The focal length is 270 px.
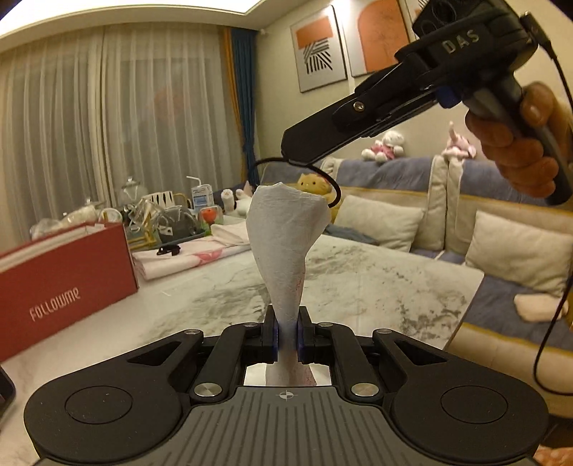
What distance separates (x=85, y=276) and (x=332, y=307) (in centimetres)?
32.0

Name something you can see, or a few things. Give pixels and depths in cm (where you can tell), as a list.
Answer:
- thin black elastic band (334,186)
- marble table (376,287): 31.1 cm
- rolled white shopping bag (287,229)
- sofa (430,222): 123.3 cm

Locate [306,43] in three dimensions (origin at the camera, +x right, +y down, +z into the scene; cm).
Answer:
(17.3, -173.8, 177.7)

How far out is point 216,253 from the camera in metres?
0.46

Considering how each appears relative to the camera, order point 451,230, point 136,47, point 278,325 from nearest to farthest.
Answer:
point 278,325
point 451,230
point 136,47

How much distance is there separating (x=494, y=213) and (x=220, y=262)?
1206 mm

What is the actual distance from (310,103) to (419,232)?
55.61 inches

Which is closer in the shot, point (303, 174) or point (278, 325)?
point (278, 325)

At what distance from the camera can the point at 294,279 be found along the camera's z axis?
118 millimetres

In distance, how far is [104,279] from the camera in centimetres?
31.0

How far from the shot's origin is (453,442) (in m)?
0.04

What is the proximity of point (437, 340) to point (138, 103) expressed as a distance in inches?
97.49

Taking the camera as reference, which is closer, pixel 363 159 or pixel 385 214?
pixel 385 214

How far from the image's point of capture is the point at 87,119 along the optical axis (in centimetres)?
155.2

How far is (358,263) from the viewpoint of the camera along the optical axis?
38.7cm

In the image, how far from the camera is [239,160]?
248.2cm

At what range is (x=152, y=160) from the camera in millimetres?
1996

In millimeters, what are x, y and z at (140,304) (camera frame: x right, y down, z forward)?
(-198, 75, 321)
